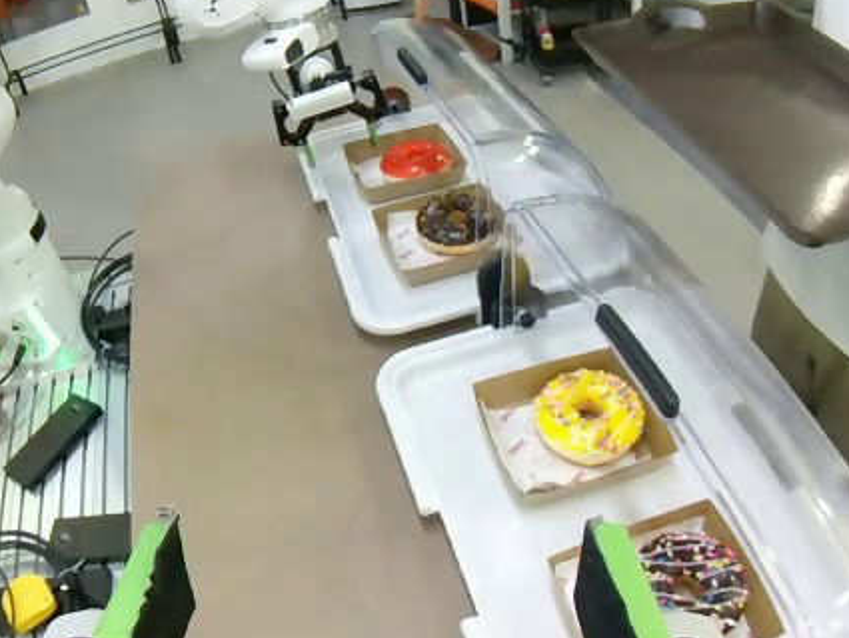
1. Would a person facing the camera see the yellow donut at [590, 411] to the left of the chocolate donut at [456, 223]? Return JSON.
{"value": "yes"}
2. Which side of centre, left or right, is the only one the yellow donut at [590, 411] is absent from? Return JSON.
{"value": "left"}
